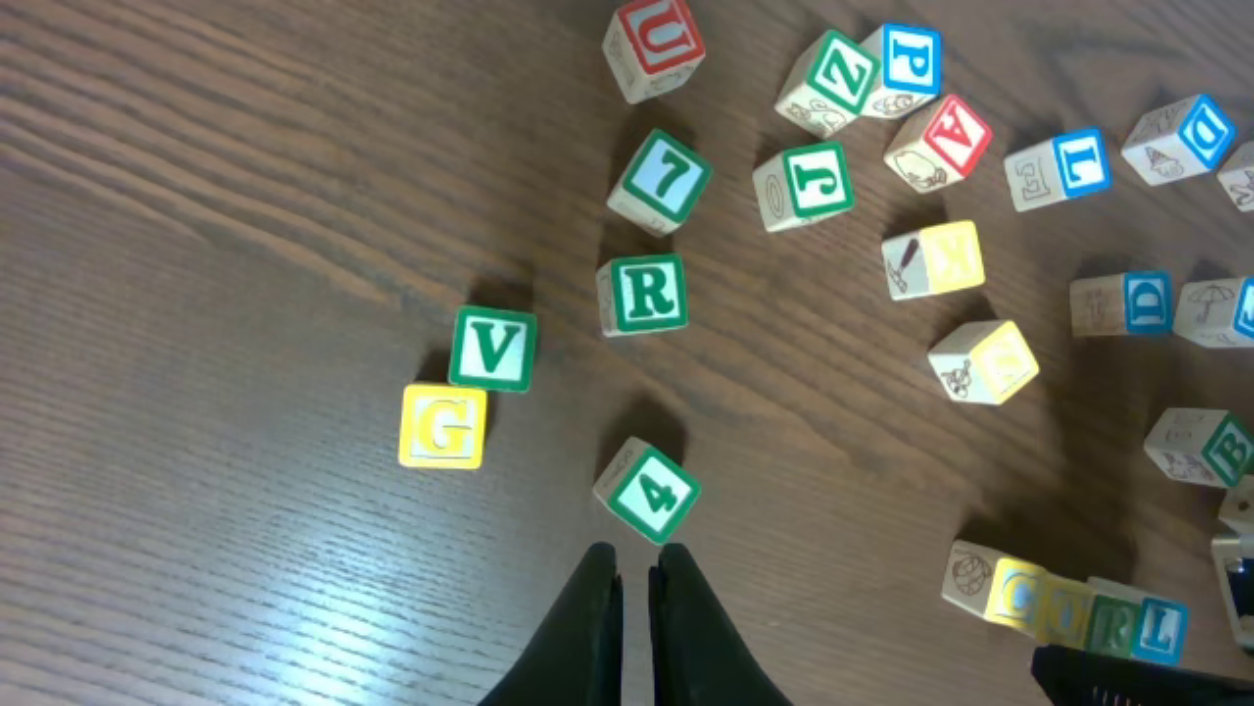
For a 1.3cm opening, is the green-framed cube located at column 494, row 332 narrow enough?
no

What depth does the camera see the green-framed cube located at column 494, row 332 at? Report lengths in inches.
That's 9.5in.

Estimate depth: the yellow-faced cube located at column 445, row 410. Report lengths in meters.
Somewhere near 0.238m.

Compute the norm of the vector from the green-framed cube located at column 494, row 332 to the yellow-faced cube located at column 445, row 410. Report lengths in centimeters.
That's roughly 3.4cm.

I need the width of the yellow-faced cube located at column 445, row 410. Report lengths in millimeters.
Around 30mm across.

